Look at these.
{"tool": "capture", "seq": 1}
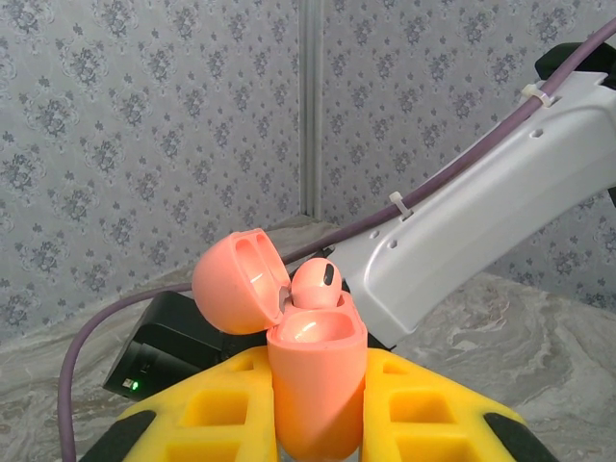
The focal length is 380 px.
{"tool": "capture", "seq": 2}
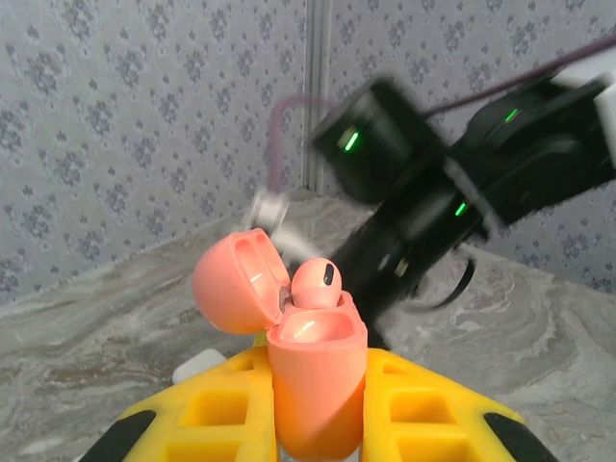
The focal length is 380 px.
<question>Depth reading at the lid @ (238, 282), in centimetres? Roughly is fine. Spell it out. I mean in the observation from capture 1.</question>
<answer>eight centimetres</answer>
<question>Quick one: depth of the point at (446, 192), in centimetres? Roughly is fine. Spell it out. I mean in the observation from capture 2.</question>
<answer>twenty-two centimetres</answer>
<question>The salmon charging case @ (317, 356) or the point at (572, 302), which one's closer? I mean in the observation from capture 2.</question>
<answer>the salmon charging case @ (317, 356)</answer>
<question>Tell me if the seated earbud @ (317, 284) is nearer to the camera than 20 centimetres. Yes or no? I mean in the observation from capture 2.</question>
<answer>yes</answer>
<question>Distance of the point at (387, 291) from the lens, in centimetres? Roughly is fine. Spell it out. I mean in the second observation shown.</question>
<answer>twenty-four centimetres</answer>
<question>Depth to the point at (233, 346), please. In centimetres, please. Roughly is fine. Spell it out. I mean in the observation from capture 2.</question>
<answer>forty-seven centimetres</answer>
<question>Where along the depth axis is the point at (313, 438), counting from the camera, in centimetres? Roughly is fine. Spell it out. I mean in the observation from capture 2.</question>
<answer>six centimetres</answer>
